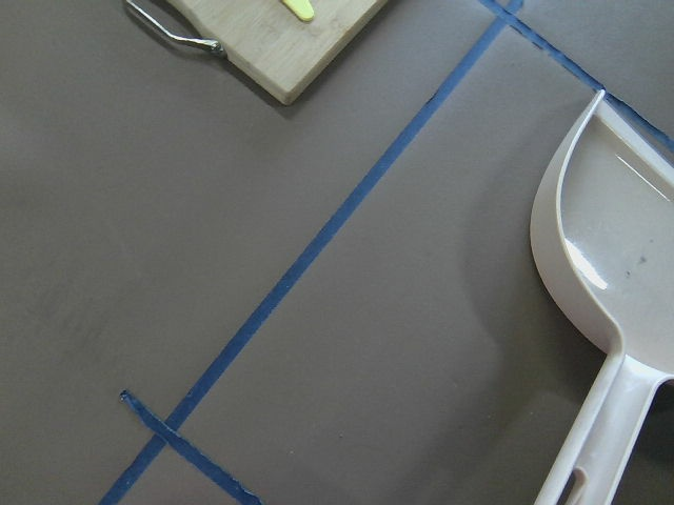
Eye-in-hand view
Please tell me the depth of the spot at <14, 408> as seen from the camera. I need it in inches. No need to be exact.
12 inches
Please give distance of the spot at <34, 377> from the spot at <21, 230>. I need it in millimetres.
96 millimetres
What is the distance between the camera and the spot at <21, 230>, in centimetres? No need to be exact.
32 centimetres
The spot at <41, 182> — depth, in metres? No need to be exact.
0.33 metres
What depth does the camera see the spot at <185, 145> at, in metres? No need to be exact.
0.35 metres
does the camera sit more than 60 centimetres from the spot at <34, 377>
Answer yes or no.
no
